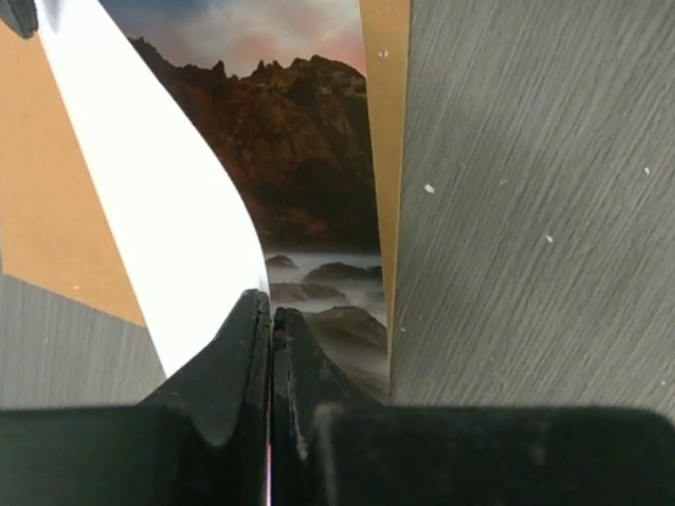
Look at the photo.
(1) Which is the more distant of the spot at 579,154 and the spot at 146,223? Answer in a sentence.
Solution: The spot at 579,154, it's more distant.
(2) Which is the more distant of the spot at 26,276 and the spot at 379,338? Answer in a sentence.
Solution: The spot at 26,276, it's more distant.
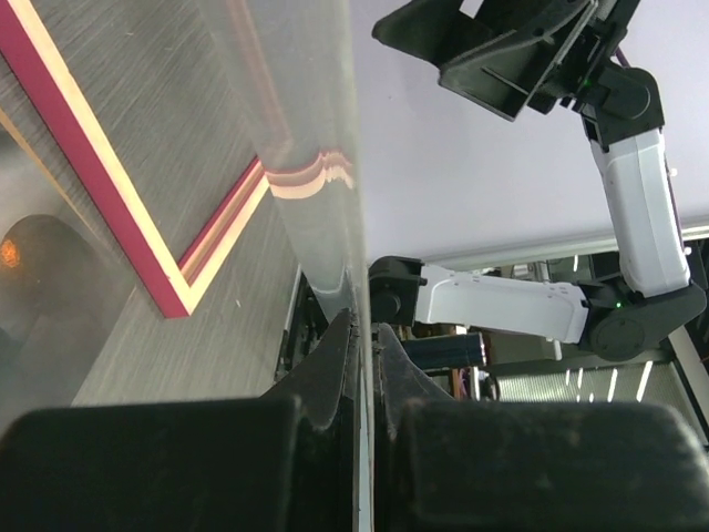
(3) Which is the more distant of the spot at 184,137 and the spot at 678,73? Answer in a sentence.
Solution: The spot at 678,73, it's more distant.
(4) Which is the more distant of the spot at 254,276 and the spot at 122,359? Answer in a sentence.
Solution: The spot at 254,276, it's more distant.
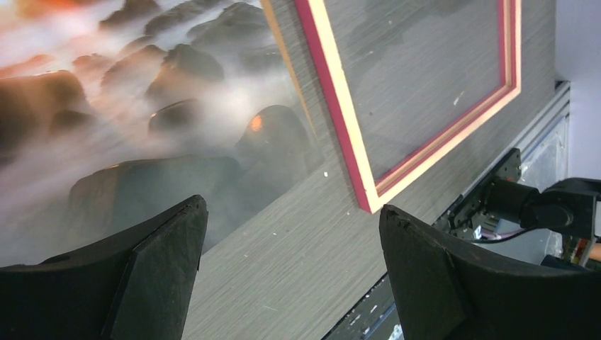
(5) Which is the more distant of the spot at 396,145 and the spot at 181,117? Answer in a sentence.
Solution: The spot at 396,145, it's more distant.
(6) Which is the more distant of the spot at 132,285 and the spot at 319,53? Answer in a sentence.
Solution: The spot at 319,53, it's more distant.
